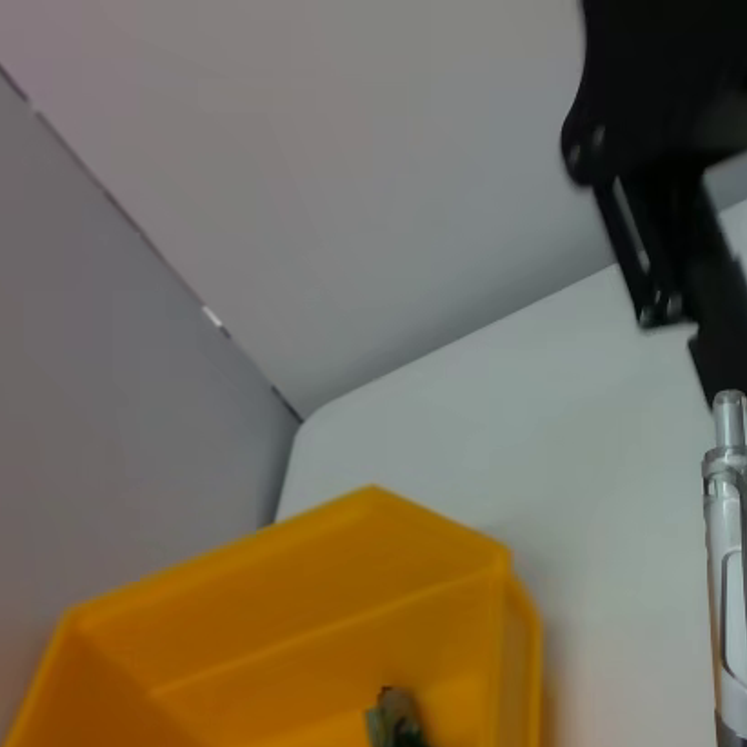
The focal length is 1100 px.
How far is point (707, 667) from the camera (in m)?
0.474
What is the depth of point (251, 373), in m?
0.838
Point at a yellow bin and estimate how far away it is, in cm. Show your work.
Pixel: (255, 671)
Opposite edges: (33, 679), (544, 679)
Size in the image = 544 - 33 = 511 px
True size ≈ 23.6 cm
Depth = focal length × true size / size in the image = 1100 × 23.6 / 511 = 50.8 cm
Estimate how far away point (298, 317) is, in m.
0.821
